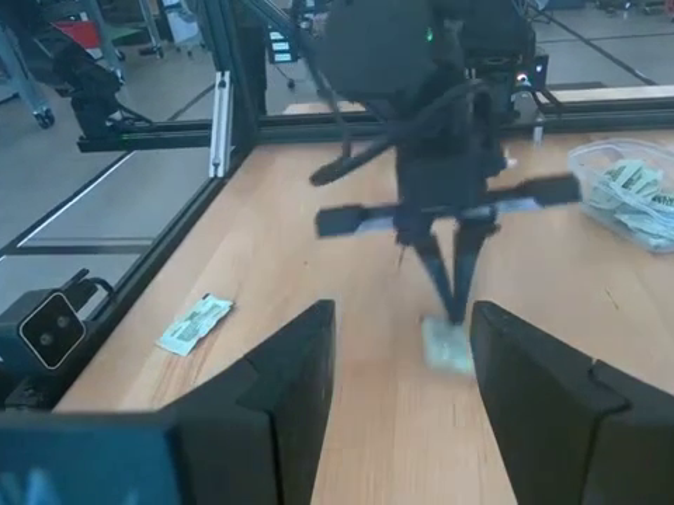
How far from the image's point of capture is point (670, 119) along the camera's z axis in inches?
22.99

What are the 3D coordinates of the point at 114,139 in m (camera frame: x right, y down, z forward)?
(-0.352, -0.179, 0.740)

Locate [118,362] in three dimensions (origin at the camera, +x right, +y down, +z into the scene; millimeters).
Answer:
(-164, 83, 351)

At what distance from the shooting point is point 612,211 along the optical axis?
0.41m

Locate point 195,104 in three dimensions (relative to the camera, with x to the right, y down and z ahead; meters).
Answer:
(-1.189, -1.254, 3.920)

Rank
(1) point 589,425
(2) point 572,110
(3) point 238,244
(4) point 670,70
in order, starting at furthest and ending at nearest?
1. (4) point 670,70
2. (2) point 572,110
3. (3) point 238,244
4. (1) point 589,425

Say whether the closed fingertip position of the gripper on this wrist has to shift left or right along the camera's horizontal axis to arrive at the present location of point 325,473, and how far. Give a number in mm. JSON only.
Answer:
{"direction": "left", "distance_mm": 23}

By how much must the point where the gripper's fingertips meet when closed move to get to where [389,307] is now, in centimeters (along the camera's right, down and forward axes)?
(2.6, 2.6, 25.5)

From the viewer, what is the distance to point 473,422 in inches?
10.65

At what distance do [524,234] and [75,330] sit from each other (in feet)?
1.27

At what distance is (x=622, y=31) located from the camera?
431.5 centimetres

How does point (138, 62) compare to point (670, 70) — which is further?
point (138, 62)

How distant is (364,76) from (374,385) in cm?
19.4

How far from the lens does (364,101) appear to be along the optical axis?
268 mm

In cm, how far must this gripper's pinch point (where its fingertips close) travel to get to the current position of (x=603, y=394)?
5.1

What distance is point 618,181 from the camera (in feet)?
1.40

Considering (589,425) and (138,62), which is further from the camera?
(138,62)

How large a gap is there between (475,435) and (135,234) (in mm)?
2281

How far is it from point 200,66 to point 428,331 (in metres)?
5.29

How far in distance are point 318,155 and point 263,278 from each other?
0.28 metres

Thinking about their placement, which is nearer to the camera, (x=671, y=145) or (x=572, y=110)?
(x=671, y=145)

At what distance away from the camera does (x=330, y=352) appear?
92 mm

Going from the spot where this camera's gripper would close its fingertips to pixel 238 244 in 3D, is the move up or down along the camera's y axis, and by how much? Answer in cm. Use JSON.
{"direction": "up", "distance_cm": 2.6}

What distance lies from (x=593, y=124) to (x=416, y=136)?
0.44 meters

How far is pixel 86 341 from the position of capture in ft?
1.19

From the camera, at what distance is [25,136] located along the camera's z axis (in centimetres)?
384.3

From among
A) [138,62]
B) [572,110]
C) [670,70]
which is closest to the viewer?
[572,110]
